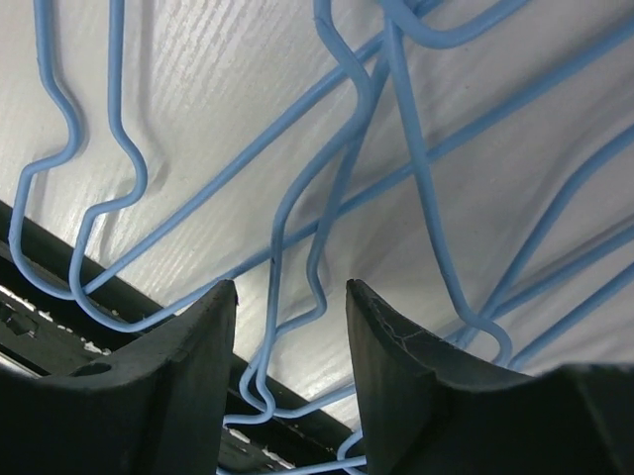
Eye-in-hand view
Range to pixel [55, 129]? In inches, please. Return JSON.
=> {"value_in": 5.5}
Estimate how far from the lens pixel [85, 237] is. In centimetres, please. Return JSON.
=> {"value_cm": 15.4}
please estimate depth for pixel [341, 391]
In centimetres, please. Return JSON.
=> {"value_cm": 18.4}
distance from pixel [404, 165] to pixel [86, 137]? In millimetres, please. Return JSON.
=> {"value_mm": 105}
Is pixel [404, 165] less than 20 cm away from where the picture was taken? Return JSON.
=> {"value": true}
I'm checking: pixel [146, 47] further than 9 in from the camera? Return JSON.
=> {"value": false}
